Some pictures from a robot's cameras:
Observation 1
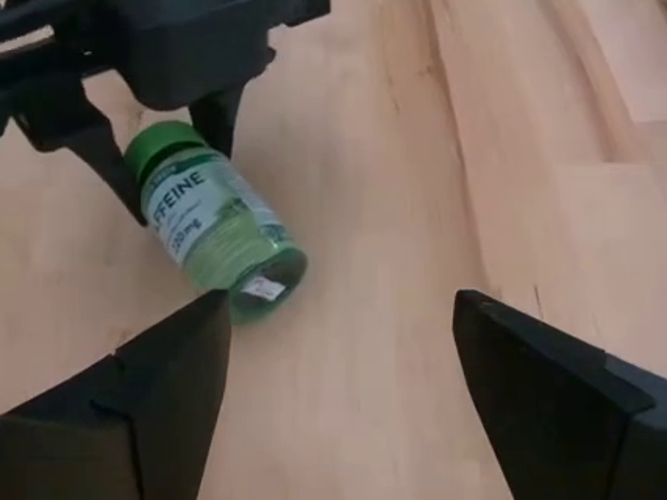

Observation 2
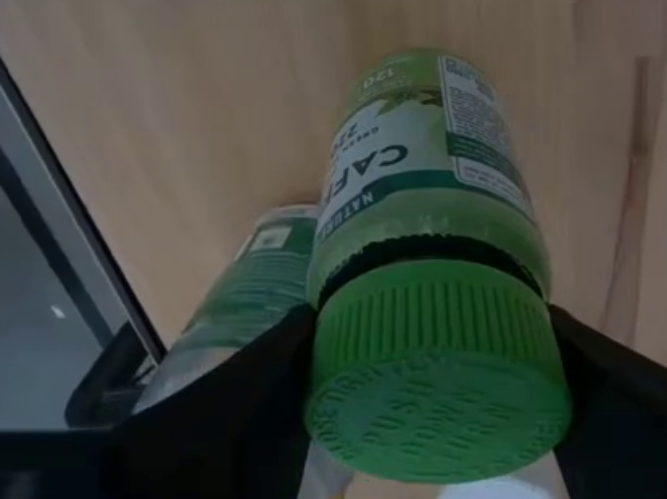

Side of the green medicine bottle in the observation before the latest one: left.
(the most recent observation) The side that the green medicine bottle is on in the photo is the right.
